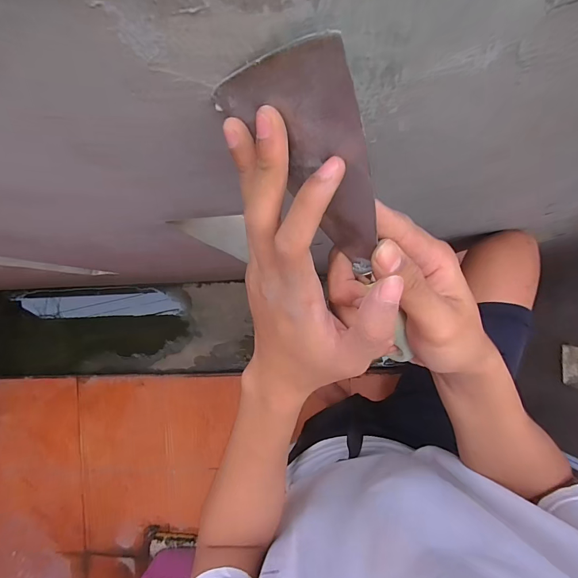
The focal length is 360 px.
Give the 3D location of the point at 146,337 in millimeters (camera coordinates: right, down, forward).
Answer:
(-659, 232, 1635)

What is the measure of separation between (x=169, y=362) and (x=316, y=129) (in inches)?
63.06

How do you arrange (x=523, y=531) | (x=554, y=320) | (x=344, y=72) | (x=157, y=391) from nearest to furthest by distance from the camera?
(x=344, y=72)
(x=523, y=531)
(x=554, y=320)
(x=157, y=391)

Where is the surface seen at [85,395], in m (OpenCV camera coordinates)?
(-0.962, 0.512, 1.651)

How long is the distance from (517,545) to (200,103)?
0.356 metres

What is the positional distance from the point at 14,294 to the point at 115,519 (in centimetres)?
121.4

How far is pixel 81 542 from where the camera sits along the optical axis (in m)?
1.632

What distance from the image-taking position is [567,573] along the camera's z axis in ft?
0.746

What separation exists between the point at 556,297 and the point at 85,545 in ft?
7.121

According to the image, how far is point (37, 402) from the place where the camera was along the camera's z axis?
63.04 inches

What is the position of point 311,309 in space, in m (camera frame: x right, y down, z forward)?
(0.012, 0.013, 0.206)

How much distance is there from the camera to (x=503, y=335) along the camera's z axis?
0.579 metres

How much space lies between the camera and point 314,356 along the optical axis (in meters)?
0.220

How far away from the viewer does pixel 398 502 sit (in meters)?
0.346

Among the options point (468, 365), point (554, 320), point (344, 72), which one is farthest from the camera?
point (554, 320)

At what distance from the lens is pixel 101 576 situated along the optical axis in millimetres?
1650

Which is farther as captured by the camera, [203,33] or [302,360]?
[302,360]

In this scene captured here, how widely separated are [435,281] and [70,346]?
191.7 centimetres

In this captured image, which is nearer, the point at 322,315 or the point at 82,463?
the point at 322,315

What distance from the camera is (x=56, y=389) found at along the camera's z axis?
161.2 cm

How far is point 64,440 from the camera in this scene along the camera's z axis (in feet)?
5.354

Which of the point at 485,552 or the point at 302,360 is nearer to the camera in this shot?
the point at 302,360

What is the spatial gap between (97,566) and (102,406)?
2.615ft
